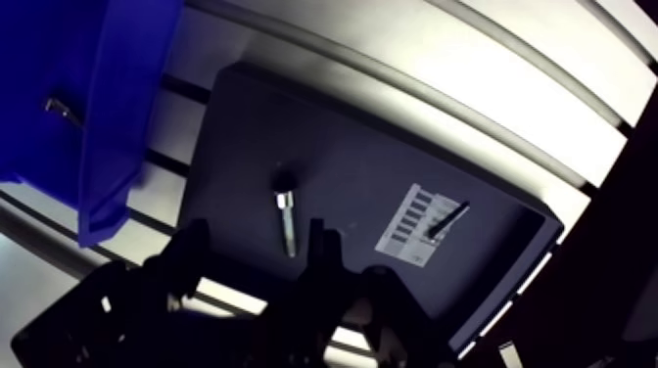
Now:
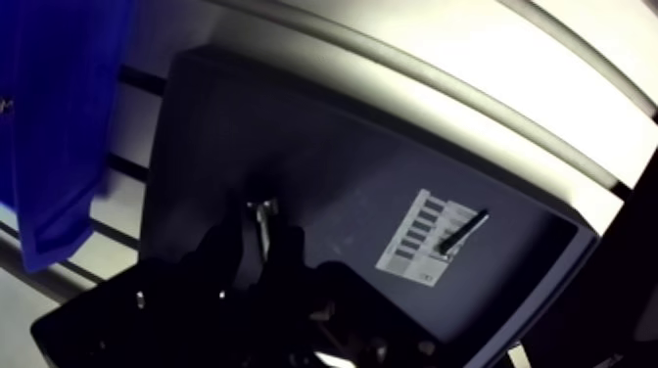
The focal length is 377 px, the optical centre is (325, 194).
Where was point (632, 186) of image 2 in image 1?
[598, 185]
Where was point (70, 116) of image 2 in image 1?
[124, 117]
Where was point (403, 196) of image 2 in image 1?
[399, 189]
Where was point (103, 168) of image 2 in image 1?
[142, 161]
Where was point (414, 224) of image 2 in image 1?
[407, 213]
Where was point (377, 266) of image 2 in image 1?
[376, 248]
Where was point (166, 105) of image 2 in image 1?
[210, 111]
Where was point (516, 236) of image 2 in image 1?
[494, 225]
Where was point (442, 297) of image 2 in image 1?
[430, 276]
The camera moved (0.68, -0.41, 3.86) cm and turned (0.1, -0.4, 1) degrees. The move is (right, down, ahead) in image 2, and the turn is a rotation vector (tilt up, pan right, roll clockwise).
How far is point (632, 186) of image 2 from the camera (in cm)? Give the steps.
Match in image 1: (598, 185)
Lens distortion: too large to triangulate
Depth by eye ≈ 16.7 cm
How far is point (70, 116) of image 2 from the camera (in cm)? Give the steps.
Match in image 1: (124, 117)
Lens distortion: too large to triangulate
Depth by eye ≈ 12.9 cm
